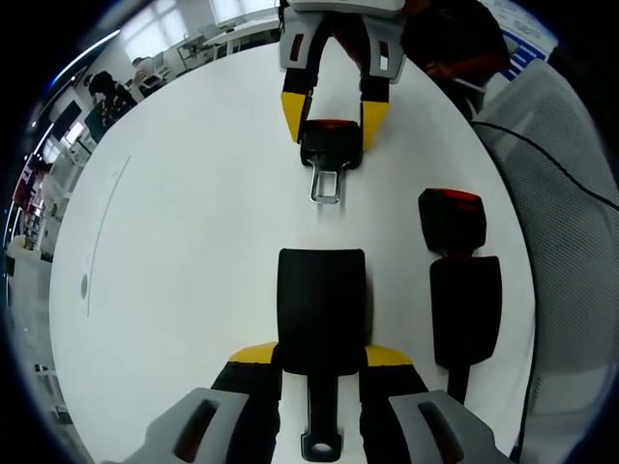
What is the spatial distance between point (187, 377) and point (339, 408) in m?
0.136

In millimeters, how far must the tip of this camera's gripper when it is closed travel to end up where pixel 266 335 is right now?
50

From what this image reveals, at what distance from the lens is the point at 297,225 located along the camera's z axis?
16.6cm

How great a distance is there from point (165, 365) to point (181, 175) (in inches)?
8.39

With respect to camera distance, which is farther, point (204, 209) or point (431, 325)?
point (204, 209)

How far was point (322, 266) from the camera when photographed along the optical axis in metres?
0.107

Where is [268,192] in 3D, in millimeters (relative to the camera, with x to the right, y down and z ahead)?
(-45, -46, 178)

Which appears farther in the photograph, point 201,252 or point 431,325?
point 201,252

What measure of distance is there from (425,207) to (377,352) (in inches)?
4.47

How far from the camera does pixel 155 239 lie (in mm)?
173

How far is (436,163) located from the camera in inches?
7.04

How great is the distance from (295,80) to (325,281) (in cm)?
15.5

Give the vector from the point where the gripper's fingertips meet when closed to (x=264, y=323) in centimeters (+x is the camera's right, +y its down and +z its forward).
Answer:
(-4.4, 0.1, 2.7)

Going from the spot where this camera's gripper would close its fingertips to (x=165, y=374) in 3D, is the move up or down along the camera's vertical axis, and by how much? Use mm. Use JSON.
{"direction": "down", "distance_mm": 70}

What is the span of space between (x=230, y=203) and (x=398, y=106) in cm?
24.0

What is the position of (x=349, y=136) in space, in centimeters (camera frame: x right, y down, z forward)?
(2.7, -9.1, 15.5)

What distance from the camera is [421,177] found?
174 mm

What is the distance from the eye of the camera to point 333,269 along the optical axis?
0.107m

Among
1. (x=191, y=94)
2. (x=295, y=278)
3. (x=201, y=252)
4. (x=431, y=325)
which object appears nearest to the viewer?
(x=295, y=278)

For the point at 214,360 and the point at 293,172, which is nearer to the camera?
the point at 214,360

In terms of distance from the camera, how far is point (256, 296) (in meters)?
0.150

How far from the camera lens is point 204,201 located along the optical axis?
0.181 m

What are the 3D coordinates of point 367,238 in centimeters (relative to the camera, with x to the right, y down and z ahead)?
(3.9, -0.5, 15.9)

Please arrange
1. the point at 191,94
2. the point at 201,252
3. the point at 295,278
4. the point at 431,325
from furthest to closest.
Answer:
1. the point at 191,94
2. the point at 201,252
3. the point at 431,325
4. the point at 295,278

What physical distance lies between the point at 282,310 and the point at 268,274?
5.6 centimetres

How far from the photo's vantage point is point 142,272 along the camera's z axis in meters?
0.163

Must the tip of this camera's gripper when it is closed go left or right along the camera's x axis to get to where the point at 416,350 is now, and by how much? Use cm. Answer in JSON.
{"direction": "right", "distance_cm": 7.2}
